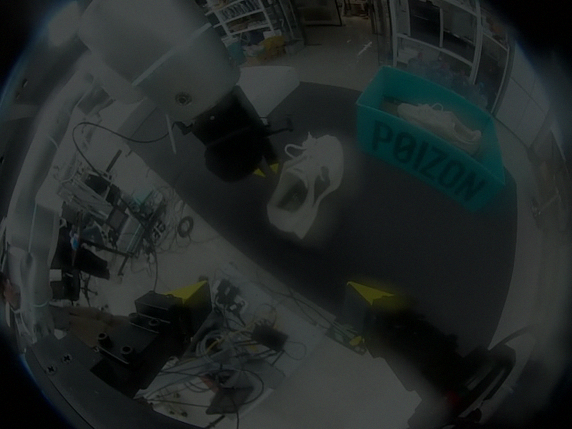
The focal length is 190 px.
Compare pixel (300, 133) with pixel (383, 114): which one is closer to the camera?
Pixel (383, 114)
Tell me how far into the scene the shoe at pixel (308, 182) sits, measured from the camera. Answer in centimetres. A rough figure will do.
37 cm
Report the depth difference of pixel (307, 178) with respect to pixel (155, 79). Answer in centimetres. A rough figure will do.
26 cm
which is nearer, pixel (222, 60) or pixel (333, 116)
Pixel (222, 60)
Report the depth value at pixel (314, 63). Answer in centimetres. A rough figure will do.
207 cm
